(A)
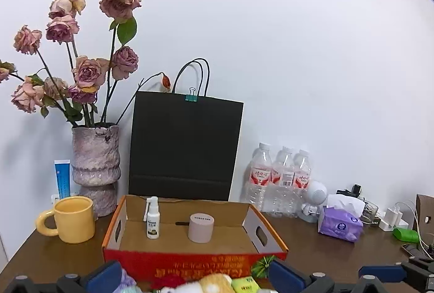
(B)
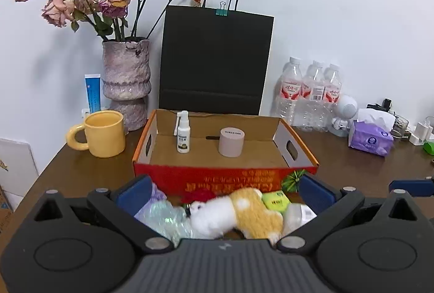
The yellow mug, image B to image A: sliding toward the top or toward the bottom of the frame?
toward the bottom

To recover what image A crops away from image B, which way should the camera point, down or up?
down

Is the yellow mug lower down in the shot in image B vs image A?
no

